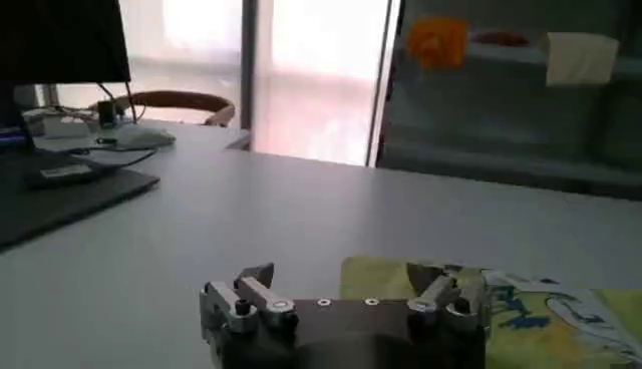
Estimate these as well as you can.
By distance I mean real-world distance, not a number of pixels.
Measure how far point <152, 92> and point <134, 147> are from each other. Answer in a sentence. Answer: Point <134, 147> lies at a distance from point <152, 92> of about 1.35m.
Which is nearer to us in this shot, point <152, 92> or point <134, 147>? Answer in a sentence. Answer: Of point <152, 92> and point <134, 147>, the one in front from the camera's view is point <134, 147>.
Which is the closer of the two, point <543, 222> or point <221, 74>? Answer in a sentence. Answer: From the camera's viewpoint, the closer of point <543, 222> and point <221, 74> is point <543, 222>.
